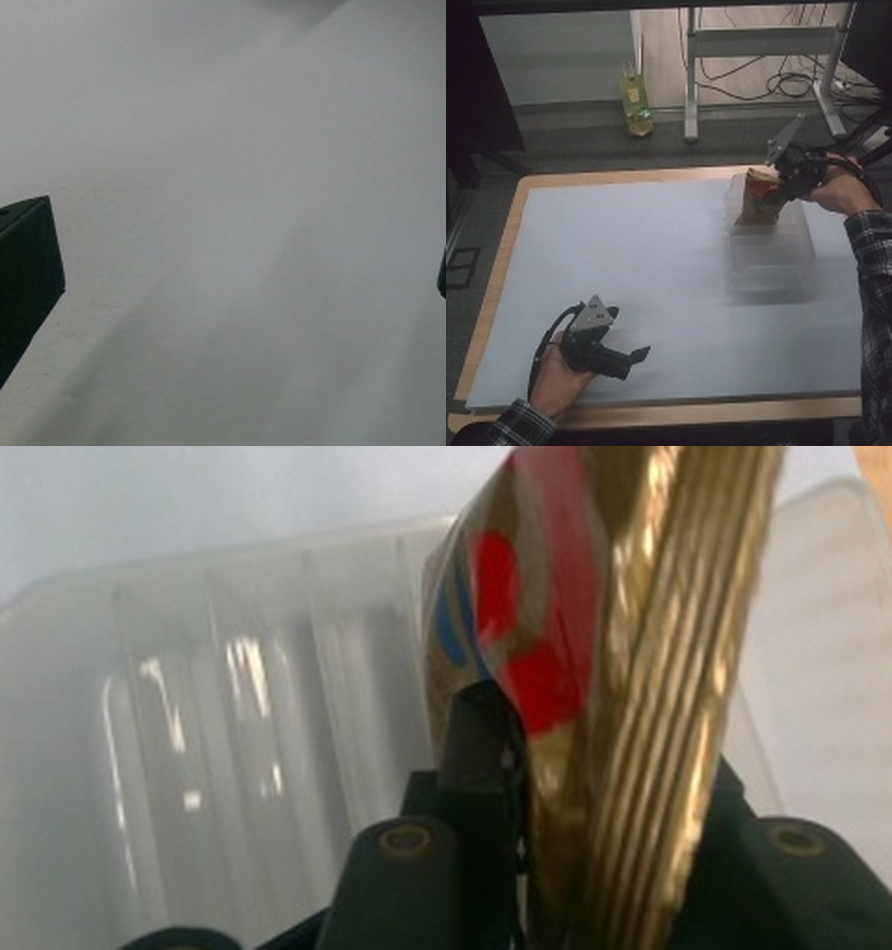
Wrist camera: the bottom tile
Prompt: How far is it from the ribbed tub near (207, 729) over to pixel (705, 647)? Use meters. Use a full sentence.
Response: Taking depth into account, the ribbed tub near (207, 729) and pixel (705, 647) are 0.199 metres apart.

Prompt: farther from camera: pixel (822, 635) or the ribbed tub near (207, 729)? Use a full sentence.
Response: Comparing the ribbed tub near (207, 729) and pixel (822, 635), the more distant object is the ribbed tub near (207, 729).

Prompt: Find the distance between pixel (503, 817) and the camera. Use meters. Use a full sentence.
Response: Pixel (503, 817) has a depth from the camera of 0.078 metres.

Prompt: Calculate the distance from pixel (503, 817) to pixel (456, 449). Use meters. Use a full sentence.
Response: The 3D distance between pixel (503, 817) and pixel (456, 449) comes to 0.205 metres.

